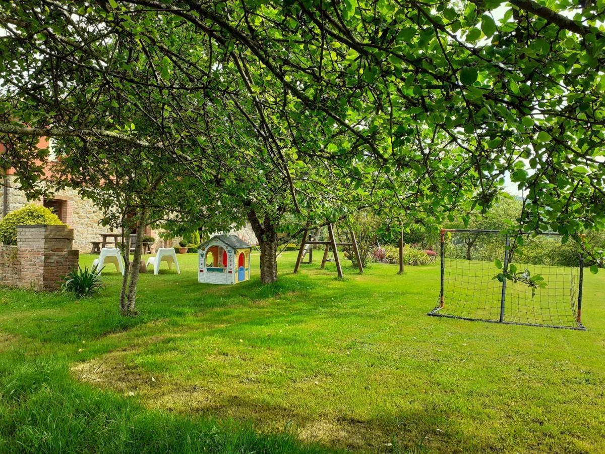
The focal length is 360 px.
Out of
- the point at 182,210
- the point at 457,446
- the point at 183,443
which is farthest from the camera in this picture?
the point at 182,210

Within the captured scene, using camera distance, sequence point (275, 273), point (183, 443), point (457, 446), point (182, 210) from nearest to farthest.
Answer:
1. point (183, 443)
2. point (457, 446)
3. point (182, 210)
4. point (275, 273)

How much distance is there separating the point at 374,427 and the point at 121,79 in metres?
3.62

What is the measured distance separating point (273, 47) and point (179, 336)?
4.59 m

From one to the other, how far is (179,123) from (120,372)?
112 inches

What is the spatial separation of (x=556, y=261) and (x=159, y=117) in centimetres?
2090

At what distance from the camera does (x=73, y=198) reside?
639 inches

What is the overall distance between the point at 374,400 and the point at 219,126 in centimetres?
321

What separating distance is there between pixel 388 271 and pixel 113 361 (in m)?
12.3

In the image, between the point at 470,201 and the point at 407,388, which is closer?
the point at 470,201

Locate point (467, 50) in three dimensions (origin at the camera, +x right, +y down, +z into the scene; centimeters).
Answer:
(78, -84, 171)

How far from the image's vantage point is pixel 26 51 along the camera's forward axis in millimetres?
3303

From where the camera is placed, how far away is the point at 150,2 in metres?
2.30

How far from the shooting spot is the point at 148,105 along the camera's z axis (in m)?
3.39

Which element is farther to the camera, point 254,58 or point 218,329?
point 218,329

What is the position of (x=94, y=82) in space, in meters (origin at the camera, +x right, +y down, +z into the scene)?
(-2.17, -1.51, 3.76)

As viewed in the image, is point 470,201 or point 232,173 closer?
point 470,201

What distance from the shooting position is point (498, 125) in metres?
1.66

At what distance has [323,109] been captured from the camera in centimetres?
215

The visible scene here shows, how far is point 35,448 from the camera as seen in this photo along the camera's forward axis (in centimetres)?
235

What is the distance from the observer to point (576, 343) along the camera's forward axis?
231 inches

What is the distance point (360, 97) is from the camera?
2.27m

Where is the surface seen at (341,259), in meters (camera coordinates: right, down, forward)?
(2.24, 1.89, 20.88)
